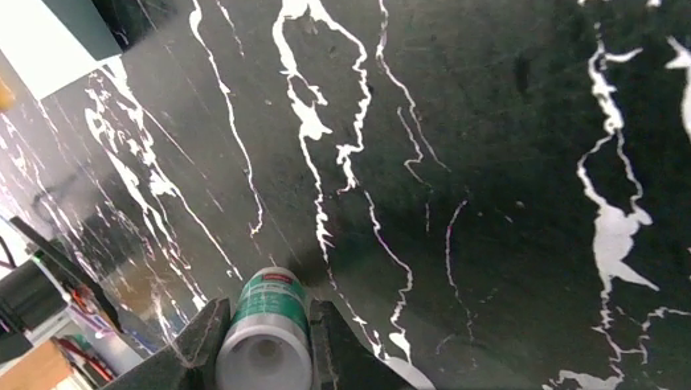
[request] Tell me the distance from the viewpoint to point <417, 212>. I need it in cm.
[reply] Looks like 12.1 cm.
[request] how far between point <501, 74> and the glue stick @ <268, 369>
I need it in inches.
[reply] ~2.8 in
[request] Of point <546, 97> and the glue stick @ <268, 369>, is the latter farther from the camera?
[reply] yes
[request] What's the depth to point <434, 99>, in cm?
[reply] Approximately 10.0 cm.
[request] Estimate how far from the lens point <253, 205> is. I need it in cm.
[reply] Approximately 17.1 cm.
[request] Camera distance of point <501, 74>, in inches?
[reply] Roughly 3.5 in from the viewpoint.
